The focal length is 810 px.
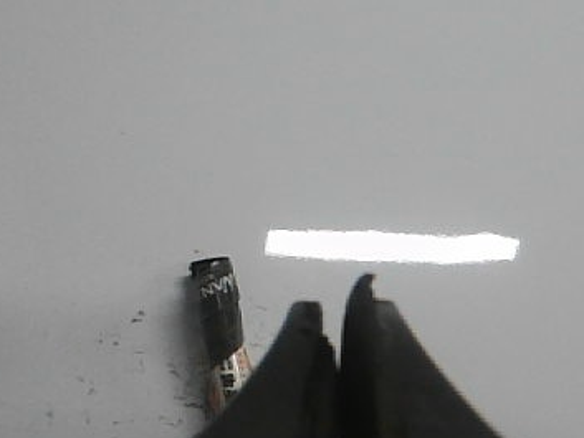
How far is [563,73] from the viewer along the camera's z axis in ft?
1.415

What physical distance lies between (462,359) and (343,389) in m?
0.319

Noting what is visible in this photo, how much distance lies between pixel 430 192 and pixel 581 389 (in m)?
0.130

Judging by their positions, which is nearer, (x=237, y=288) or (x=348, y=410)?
(x=348, y=410)

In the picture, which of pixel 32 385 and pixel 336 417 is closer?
pixel 336 417

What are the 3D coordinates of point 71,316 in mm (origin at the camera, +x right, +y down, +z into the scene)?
(-107, 47, 409)

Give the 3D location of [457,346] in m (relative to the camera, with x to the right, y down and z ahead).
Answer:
(0.086, 0.066, 0.422)

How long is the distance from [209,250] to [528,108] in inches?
7.34

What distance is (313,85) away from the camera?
0.423m

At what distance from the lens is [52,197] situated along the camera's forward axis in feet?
1.351

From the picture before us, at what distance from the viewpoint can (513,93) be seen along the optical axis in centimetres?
43.0

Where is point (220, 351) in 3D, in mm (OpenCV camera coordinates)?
(-34, 63, 394)

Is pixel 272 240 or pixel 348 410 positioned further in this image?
pixel 272 240

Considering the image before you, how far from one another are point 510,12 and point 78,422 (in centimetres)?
30.5

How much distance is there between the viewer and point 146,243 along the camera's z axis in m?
0.414

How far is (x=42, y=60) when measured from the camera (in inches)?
16.21

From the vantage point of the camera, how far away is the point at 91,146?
414 millimetres

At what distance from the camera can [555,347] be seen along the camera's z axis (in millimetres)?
425

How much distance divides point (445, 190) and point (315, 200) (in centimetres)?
7.0

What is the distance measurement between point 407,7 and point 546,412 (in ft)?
0.740

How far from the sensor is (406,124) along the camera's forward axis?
42.6cm
